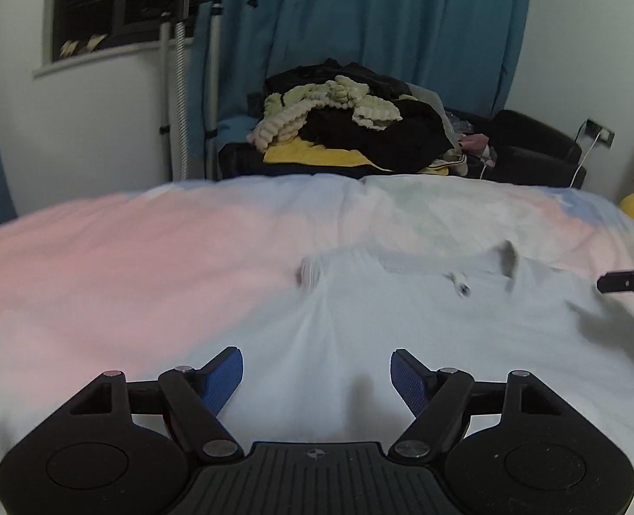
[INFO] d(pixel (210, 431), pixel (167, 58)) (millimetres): 1115
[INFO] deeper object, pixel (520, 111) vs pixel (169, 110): pixel (520, 111)
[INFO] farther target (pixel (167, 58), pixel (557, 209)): pixel (167, 58)
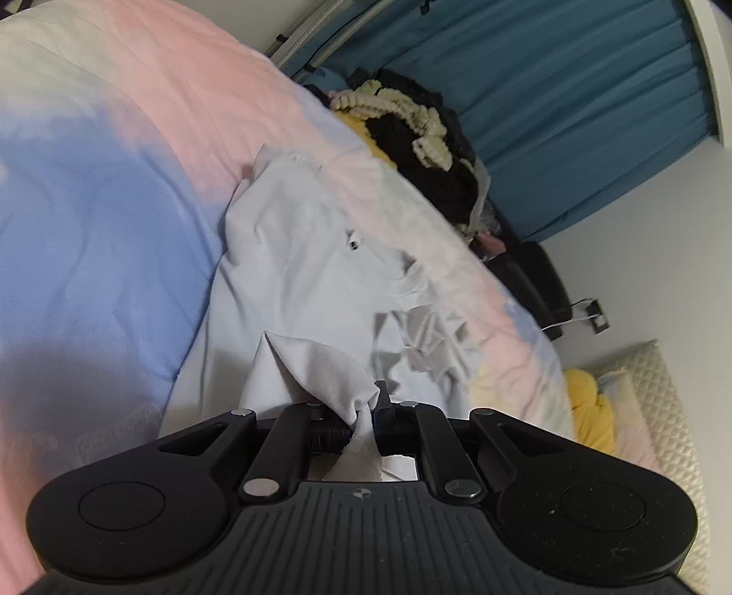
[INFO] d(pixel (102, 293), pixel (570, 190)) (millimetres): 2133
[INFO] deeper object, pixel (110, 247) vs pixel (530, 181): pixel (530, 181)
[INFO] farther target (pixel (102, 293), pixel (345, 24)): pixel (345, 24)
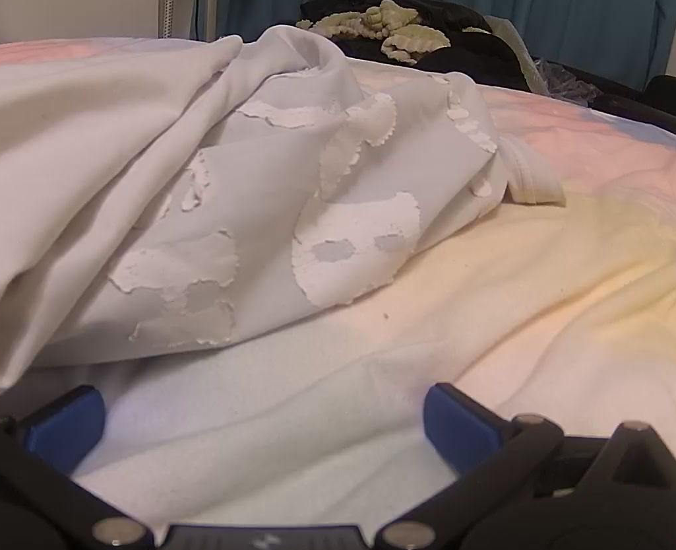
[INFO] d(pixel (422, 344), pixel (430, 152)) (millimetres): 94
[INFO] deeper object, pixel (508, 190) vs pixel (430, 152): pixel (508, 190)
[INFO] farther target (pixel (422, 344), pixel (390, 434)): pixel (422, 344)
